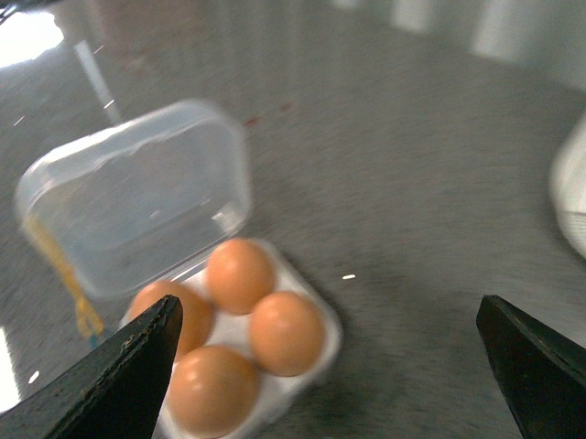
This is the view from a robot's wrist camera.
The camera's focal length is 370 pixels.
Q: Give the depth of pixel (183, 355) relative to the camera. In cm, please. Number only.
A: 18.7
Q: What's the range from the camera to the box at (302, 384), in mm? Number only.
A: 184
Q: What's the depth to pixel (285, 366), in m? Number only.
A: 0.177
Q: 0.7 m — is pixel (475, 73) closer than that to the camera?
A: yep
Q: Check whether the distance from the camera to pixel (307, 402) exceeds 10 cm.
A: yep
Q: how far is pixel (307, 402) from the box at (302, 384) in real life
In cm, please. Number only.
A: 3.1
